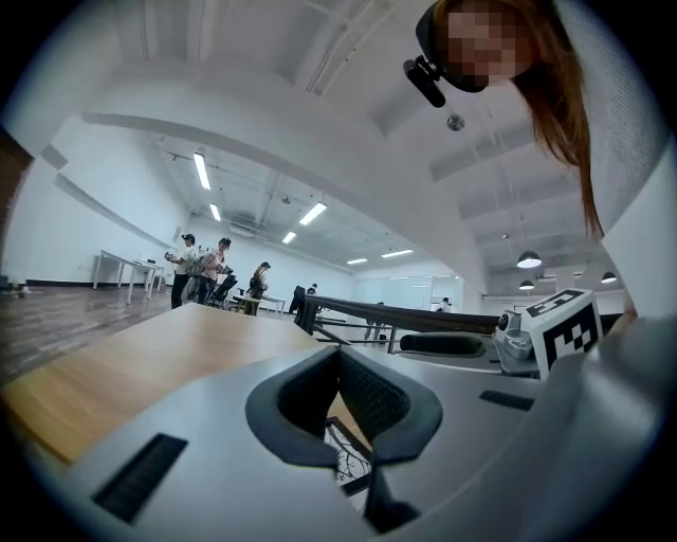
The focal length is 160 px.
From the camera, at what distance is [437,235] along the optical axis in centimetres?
290.2

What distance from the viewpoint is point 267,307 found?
5664mm

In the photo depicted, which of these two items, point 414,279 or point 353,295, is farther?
point 353,295

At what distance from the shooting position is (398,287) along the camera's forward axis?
226.24 inches

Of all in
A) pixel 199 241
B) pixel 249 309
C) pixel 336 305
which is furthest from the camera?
pixel 199 241

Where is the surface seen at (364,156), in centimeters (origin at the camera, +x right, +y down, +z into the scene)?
(35.4, -154.9, 190.6)

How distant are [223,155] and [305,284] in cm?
511.0

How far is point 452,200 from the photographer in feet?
11.20

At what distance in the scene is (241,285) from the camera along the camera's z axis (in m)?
5.53

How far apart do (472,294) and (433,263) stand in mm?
1799

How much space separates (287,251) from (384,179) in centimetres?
513.5

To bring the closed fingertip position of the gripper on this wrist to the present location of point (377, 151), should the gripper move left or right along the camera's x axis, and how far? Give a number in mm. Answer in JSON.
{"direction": "right", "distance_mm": 568}

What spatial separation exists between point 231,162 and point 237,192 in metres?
1.29

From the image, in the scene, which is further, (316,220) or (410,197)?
(316,220)

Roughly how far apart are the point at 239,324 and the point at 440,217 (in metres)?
3.79

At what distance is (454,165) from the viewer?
2.46m

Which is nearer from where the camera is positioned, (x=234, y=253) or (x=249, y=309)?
(x=249, y=309)

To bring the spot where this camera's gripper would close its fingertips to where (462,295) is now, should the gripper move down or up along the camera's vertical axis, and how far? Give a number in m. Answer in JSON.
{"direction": "down", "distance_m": 0.771}

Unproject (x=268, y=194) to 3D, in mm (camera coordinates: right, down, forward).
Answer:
(-2014, -2157, 4130)

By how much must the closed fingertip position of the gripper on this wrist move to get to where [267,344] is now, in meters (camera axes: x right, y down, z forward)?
(-0.332, 0.289, 0.544)

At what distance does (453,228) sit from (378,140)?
107.27 inches

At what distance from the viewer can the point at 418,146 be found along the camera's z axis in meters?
2.36

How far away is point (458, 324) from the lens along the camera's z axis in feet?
1.36

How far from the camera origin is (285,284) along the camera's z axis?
624.3 centimetres

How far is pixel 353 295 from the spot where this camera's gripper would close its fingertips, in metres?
6.46

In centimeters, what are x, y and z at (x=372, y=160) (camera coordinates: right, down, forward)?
(48.7, -154.6, 198.7)

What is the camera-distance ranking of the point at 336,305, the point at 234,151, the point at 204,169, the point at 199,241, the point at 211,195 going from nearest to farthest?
the point at 336,305
the point at 234,151
the point at 204,169
the point at 211,195
the point at 199,241
